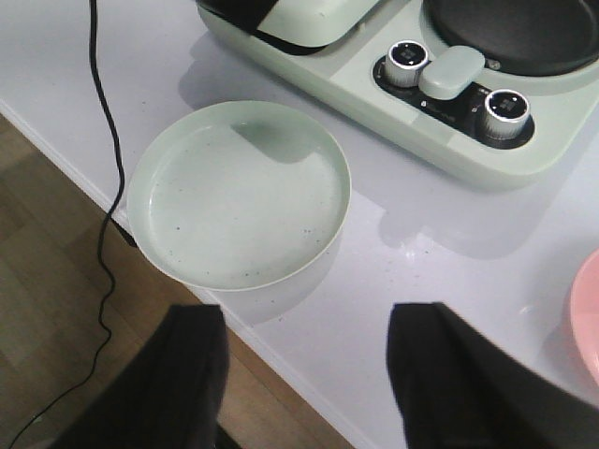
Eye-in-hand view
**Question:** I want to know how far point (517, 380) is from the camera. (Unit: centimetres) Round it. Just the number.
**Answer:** 8

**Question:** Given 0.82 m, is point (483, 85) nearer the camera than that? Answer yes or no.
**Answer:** Yes.

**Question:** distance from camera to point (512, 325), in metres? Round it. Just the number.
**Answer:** 0.34

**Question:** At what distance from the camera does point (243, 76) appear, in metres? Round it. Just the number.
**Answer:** 0.47

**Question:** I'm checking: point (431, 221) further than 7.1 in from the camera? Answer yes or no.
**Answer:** Yes.

